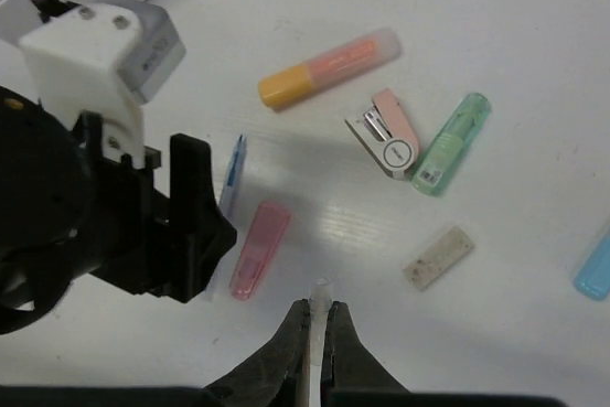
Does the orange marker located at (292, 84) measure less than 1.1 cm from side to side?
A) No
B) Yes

A

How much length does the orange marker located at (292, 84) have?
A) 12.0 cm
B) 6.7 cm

A

